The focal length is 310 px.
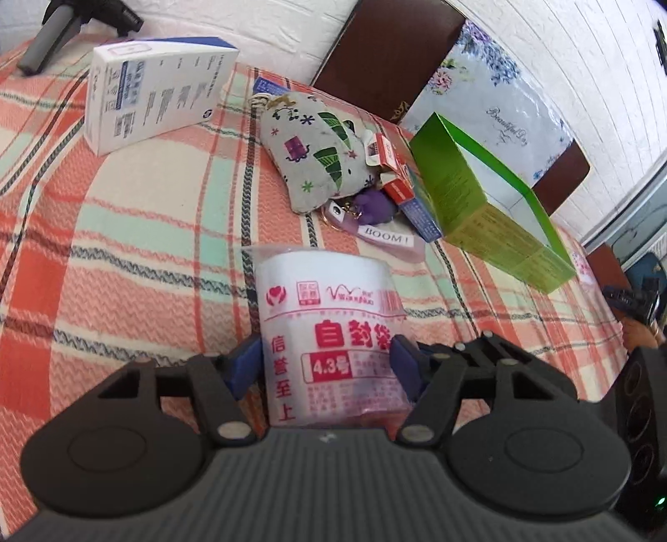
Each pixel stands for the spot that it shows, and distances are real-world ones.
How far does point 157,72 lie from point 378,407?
0.758 feet

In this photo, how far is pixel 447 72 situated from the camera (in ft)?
1.39

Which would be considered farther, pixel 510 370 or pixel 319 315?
pixel 319 315

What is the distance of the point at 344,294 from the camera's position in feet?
0.52

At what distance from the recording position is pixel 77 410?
0.05 m

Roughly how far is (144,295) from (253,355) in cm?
6.5

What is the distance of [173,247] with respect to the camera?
161 millimetres

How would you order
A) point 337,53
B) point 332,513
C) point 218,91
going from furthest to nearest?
point 337,53 → point 218,91 → point 332,513

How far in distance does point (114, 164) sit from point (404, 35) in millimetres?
446

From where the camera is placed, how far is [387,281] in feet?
0.60

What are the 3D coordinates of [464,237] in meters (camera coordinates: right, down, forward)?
(0.151, -0.034, 0.313)

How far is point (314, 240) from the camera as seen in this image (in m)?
0.22

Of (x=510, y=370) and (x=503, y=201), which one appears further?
(x=503, y=201)

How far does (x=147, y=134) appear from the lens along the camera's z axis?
0.628ft

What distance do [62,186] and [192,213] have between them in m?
0.09

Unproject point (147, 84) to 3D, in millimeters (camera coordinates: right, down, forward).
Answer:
(-114, -119, 151)

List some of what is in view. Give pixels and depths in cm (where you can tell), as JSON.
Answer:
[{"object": "patterned fabric pouch", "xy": [313, 150], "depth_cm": 22.8}, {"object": "open green box", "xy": [492, 195]}, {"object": "purple keychain", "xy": [371, 208], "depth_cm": 24.9}]

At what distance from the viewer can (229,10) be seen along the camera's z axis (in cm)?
31.8
